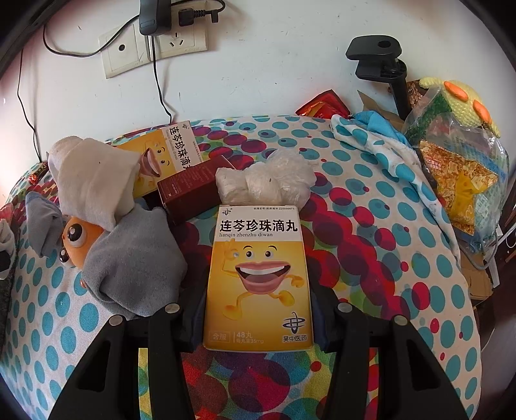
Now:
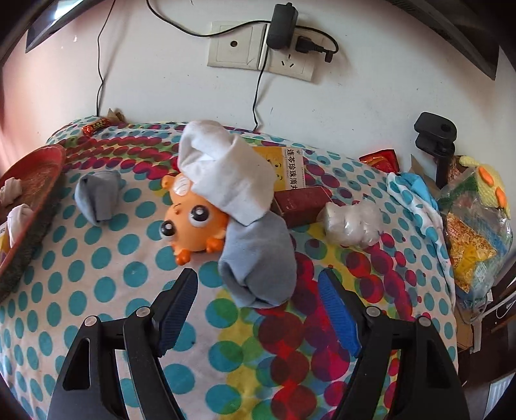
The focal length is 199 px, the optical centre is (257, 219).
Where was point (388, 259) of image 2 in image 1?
[342, 222]
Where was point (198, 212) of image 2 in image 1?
[71, 231]
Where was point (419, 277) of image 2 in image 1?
[399, 235]
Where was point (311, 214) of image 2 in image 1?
[212, 192]
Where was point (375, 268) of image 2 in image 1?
[321, 239]
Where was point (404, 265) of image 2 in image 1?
[371, 224]
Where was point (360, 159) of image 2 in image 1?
[297, 113]
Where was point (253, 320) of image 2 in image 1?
hidden
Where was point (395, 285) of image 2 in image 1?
[359, 256]
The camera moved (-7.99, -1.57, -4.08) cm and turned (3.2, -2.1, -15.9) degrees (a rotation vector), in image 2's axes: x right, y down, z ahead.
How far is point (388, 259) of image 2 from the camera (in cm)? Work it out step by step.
In image 1: (342, 222)
Lens distortion: too large to triangulate
Depth by eye ≈ 18.9 cm
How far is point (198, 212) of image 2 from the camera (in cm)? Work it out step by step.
In image 1: (71, 231)
Lens distortion: too large to triangulate
Depth by eye ≈ 13.7 cm
